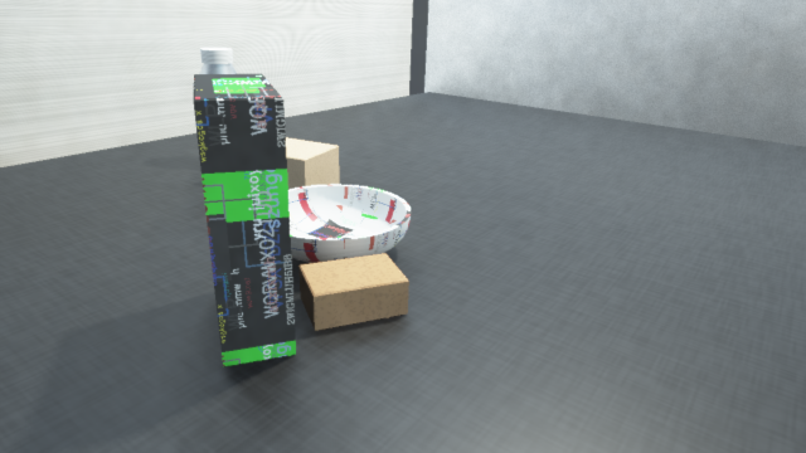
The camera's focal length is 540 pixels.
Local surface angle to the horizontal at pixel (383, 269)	0 deg
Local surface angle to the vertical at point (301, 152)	89 deg
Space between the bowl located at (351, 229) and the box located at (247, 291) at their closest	0.8 cm
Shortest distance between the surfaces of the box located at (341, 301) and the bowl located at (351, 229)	0.8 cm
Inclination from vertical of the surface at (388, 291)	1 deg
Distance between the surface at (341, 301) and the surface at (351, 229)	12.4 cm
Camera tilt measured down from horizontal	23 deg
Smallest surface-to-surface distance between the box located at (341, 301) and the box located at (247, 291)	1.1 cm
